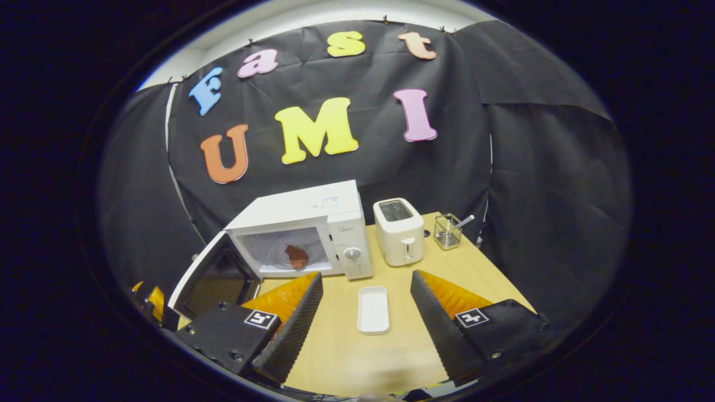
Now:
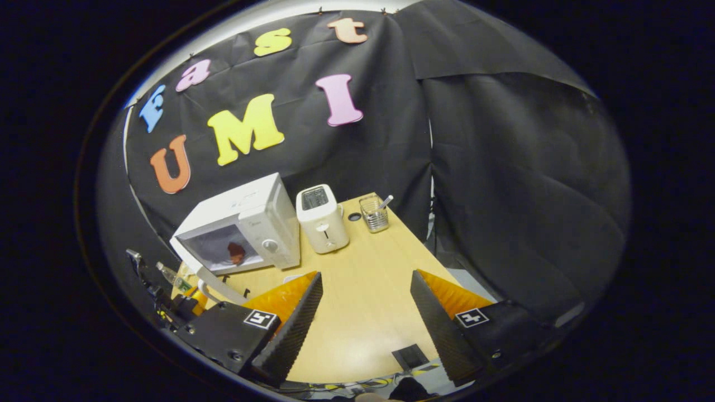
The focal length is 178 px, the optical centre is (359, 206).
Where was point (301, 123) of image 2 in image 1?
[376, 133]
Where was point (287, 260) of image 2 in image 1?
[363, 270]
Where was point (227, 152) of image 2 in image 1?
[294, 150]
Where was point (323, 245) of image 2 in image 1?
[401, 258]
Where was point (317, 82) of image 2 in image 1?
[395, 94]
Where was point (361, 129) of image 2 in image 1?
[433, 148]
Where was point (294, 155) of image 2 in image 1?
[367, 165]
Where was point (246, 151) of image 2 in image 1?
[315, 152]
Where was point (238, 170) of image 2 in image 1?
[303, 171]
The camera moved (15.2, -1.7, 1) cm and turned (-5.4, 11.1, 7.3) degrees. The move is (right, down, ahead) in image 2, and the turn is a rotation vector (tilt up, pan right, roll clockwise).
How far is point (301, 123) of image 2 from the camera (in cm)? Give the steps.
In image 1: (376, 133)
Lens distortion: too large to triangulate
Estimated depth ≈ 70.3 cm
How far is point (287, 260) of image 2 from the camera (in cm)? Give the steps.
In image 1: (363, 270)
Lens distortion: too large to triangulate
Estimated depth ≈ 47.9 cm
